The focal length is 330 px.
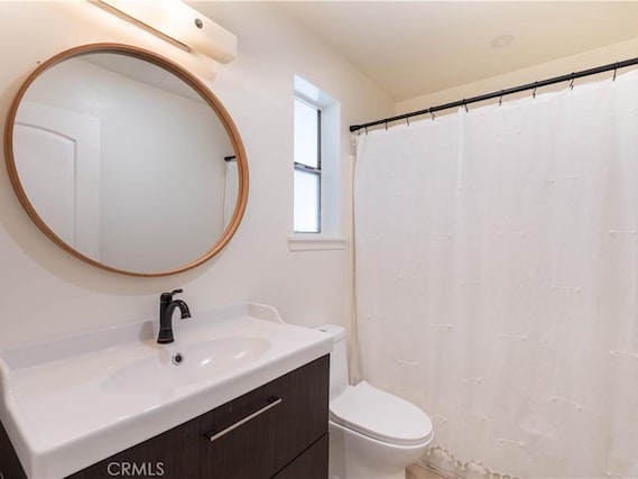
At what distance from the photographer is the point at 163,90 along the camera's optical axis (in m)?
1.21

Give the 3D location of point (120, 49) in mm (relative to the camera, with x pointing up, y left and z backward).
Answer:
(622, 651, -1082)

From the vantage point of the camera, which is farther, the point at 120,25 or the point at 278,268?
the point at 278,268

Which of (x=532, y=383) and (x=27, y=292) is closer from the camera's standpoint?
(x=27, y=292)

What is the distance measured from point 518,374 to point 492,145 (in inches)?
45.1

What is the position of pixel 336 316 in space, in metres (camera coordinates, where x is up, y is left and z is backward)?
(-0.49, -0.11, -2.06)

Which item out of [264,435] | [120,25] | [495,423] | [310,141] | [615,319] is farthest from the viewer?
[310,141]

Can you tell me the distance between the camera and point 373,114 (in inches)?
95.9

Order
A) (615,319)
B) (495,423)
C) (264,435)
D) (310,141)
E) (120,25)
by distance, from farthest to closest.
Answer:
(310,141), (495,423), (615,319), (120,25), (264,435)

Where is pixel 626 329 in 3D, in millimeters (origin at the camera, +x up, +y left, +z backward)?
(-376, -1286, -1352)

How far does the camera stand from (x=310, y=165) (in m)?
2.12

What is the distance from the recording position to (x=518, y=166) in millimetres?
1591

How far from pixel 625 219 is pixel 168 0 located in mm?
1940

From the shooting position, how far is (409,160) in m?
1.93

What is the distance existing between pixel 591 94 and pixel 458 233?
2.70 feet

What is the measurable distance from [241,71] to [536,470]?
7.58ft

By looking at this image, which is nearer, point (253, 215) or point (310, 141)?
point (253, 215)

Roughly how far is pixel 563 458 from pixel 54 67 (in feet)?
8.13

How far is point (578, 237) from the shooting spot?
4.75 feet

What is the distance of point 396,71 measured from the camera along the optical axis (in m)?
2.26

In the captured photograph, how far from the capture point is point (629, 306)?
1.34 meters

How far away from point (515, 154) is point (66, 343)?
1.96 metres

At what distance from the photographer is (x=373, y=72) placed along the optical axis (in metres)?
2.28
